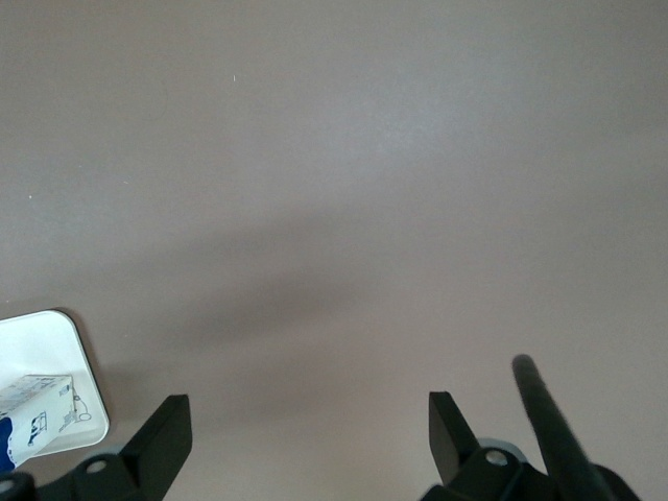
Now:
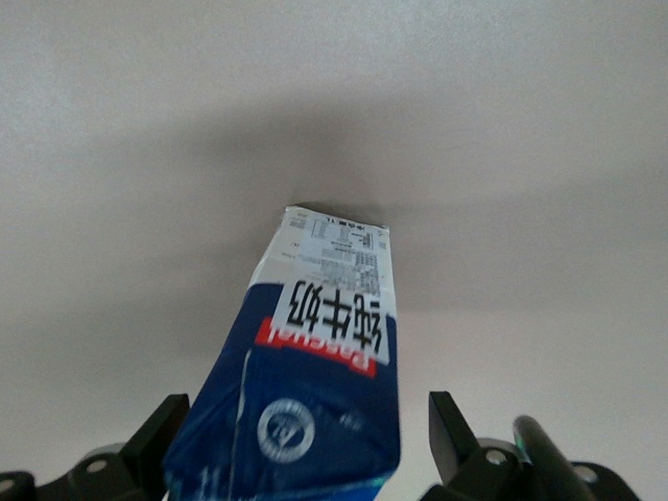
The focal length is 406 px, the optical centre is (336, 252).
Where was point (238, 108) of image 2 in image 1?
[334, 221]
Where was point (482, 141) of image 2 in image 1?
[448, 230]
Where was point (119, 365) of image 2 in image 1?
[255, 368]
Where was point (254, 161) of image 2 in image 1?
[341, 245]
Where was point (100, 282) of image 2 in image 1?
[253, 315]
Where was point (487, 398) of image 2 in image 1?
[471, 372]
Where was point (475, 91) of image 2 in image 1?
[442, 208]
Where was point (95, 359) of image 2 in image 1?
[241, 365]
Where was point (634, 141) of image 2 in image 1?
[516, 226]
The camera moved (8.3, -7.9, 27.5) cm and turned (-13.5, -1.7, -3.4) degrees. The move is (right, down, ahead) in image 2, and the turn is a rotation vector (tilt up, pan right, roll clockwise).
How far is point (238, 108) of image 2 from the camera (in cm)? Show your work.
Match in image 1: (334, 221)
Lens distortion: small
Corrected for the turn = (334, 221) rotated by (13.5, 1.7, 3.4) degrees = (351, 121)
Shift in x = 351 - 238 = 113 px
Pixels from centre = 351 - 336 = 15 px
Depth = (focal length * move right - pixels from centre * move ahead) / shift = (406 * 8.3 - 15 * 27.5) / 113 = (3369.8 - 412.5) / 113 = 2957.3 / 113 = 26.2 cm
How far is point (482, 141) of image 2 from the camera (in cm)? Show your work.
Match in image 1: (448, 230)
Lens distortion: small
Corrected for the turn = (448, 230) rotated by (13.5, 1.7, 3.4) degrees = (470, 138)
Shift in x = 470 - 482 = -12 px
Pixels from centre = 470 - 336 = 134 px
Depth = (focal length * move right - pixels from centre * move ahead) / shift = (406 * 8.3 - 134 * 27.5) / (-12) = (3369.8 - 3685) / (-12) = -315.2 / (-12) = 26.3 cm
